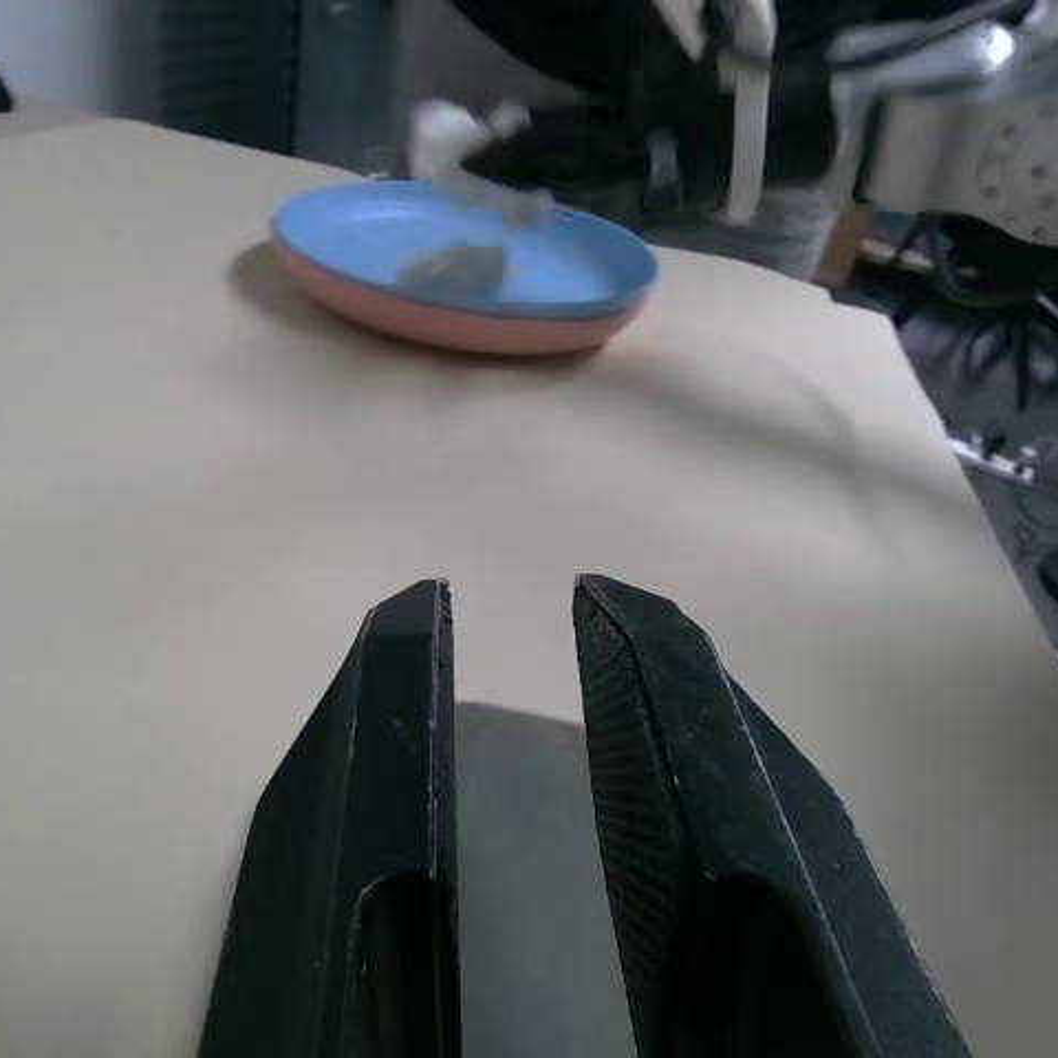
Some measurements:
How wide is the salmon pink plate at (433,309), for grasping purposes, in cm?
6.8 cm
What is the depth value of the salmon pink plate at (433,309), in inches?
14.3 in
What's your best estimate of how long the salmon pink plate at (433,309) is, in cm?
17.4 cm
